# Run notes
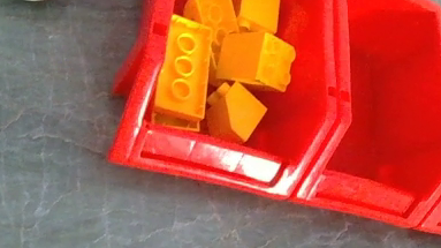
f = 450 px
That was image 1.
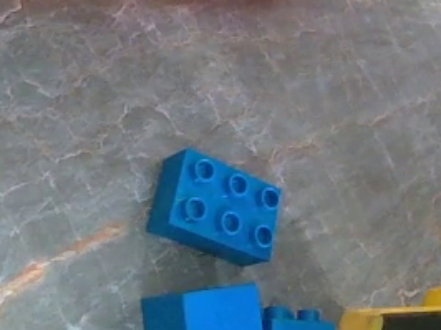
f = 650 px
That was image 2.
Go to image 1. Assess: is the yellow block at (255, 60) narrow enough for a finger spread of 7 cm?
yes
